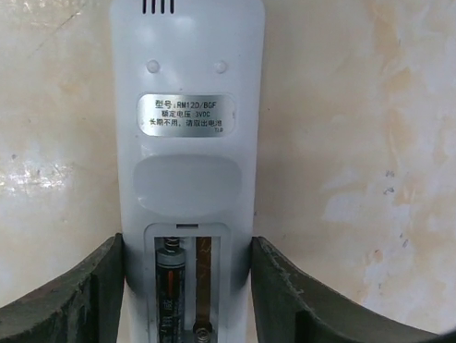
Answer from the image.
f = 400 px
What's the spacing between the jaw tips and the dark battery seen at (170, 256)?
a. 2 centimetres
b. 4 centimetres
a
